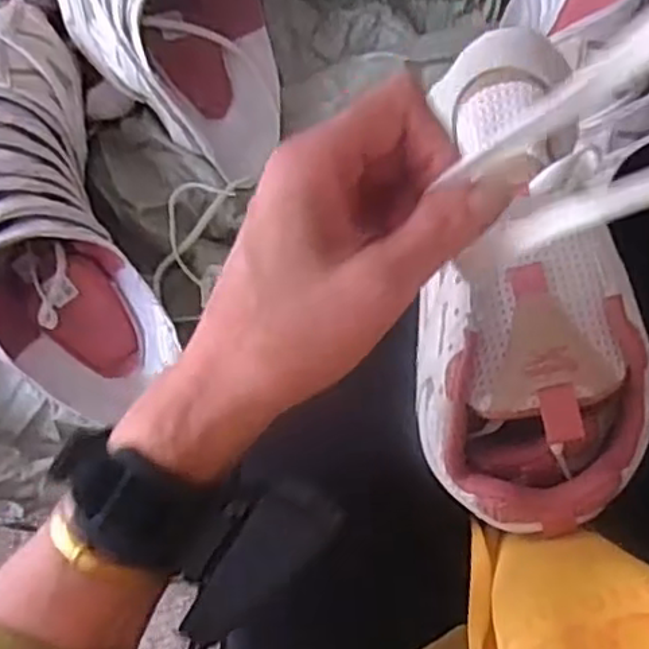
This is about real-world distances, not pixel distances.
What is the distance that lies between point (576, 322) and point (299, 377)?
0.142m

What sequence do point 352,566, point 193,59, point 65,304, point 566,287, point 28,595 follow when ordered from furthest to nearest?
point 193,59
point 65,304
point 352,566
point 566,287
point 28,595

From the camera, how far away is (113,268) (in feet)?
2.276

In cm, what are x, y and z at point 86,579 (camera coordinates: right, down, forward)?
(-7.4, 8.0, 24.7)

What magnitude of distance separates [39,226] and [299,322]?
0.472 metres

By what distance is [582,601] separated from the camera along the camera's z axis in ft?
0.901

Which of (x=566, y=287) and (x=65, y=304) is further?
(x=65, y=304)

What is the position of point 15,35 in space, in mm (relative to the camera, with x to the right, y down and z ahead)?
(-256, -236, 734)

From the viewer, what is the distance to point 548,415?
32.3 centimetres

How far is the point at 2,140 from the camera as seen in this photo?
68.4 centimetres

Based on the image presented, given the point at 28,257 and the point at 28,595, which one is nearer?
the point at 28,595

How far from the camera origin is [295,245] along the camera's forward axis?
0.827ft

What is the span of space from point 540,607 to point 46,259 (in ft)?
1.829

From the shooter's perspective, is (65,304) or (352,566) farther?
(65,304)

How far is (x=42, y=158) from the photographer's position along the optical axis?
69.1cm

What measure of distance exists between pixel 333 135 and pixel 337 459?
25.2 centimetres

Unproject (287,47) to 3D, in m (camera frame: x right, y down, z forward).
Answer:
(-0.032, -0.250, 0.792)

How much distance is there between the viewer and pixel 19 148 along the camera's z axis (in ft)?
2.249

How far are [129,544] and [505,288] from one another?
0.190 m

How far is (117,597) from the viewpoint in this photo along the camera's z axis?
26.0cm

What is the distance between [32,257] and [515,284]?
1.594 feet

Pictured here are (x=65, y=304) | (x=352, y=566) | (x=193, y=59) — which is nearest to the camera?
(x=352, y=566)

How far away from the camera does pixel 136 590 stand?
0.268 metres
